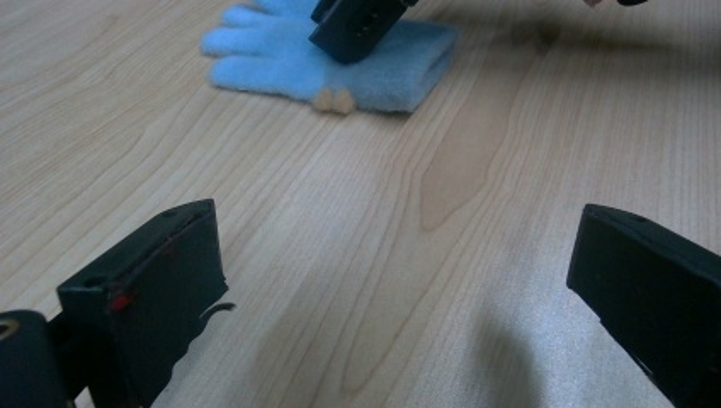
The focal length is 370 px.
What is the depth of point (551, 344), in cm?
10.7
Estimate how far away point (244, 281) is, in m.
0.121
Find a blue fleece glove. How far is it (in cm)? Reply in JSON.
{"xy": [271, 63], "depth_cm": 17.5}
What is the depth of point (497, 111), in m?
0.164
